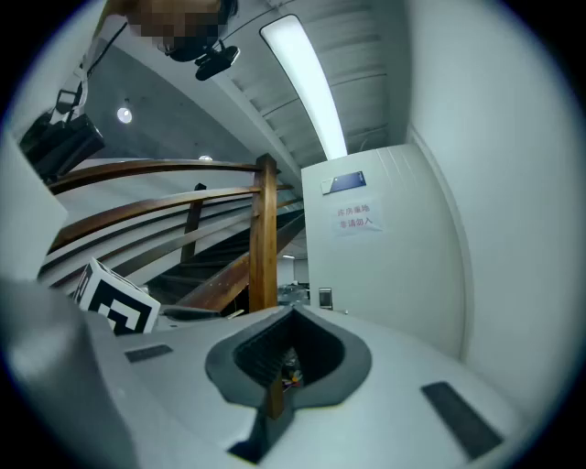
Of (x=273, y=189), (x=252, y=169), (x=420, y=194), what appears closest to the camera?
(x=420, y=194)

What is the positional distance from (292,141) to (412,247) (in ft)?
4.769

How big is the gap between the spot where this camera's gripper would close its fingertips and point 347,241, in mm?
700

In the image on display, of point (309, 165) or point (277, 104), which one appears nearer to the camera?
point (277, 104)

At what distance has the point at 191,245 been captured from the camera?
1643 mm

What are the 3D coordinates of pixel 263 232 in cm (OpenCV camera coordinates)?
(-21.5, -0.8, 96.3)

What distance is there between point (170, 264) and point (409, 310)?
2328mm

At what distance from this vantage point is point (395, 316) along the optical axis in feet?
1.744

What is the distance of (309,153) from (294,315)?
5.702 feet

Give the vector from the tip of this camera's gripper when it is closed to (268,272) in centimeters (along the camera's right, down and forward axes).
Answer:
(-16.3, 21.4, 80.7)

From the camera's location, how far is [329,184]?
0.874 m

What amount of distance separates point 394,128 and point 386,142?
13.63 inches

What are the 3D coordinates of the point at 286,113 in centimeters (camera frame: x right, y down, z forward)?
(-6.9, -110.2, 103.1)

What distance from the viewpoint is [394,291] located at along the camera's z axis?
567mm

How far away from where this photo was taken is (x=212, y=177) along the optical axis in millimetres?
2144

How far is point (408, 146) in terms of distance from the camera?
0.684 metres

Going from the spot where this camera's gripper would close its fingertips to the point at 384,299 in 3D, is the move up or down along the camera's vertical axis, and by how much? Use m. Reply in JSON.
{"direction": "down", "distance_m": 0.275}

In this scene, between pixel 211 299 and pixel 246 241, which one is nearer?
pixel 211 299

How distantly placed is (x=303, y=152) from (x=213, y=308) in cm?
169.0

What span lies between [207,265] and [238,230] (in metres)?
1.612

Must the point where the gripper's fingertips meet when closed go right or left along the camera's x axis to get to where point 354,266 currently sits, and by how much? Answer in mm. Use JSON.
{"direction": "right", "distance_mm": 331}

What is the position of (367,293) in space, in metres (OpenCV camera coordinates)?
(0.376, 0.307, 0.623)

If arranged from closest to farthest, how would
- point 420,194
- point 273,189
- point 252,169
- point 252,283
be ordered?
point 420,194 → point 252,283 → point 252,169 → point 273,189

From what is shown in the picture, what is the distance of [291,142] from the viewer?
135.0 cm

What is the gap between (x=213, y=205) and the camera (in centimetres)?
215.3

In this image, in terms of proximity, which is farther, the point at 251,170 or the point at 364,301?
the point at 251,170

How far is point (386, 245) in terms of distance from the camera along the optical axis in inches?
25.13
